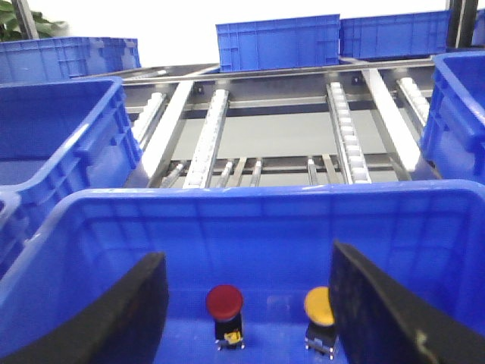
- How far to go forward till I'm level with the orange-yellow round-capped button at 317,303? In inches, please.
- Ignoring sideways offset, the orange-yellow round-capped button at 317,303 is ahead of the fingertips along the approach axis by 7.8 in.
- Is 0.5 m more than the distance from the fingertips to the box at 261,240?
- yes
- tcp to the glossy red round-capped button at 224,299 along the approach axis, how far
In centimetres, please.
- Counting only the direction the gripper points, the glossy red round-capped button at 224,299 is ahead of the jaw tips by 21.4 cm.
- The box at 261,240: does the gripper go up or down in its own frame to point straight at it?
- To aim directly at the box at 261,240, the end effector must shift, in its own frame, down.
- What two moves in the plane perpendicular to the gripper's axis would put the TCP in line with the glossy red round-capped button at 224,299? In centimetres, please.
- To center the glossy red round-capped button at 224,299 on the tool axis, the gripper moves 2.1 cm left and 18.4 cm down.
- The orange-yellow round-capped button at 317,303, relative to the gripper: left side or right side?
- To line up with the orange-yellow round-capped button at 317,303, the gripper must shift right.
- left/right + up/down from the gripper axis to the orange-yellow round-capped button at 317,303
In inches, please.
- Aligning the claw with the orange-yellow round-capped button at 317,303 in gripper coordinates takes 2.8 in right and 6.9 in down.
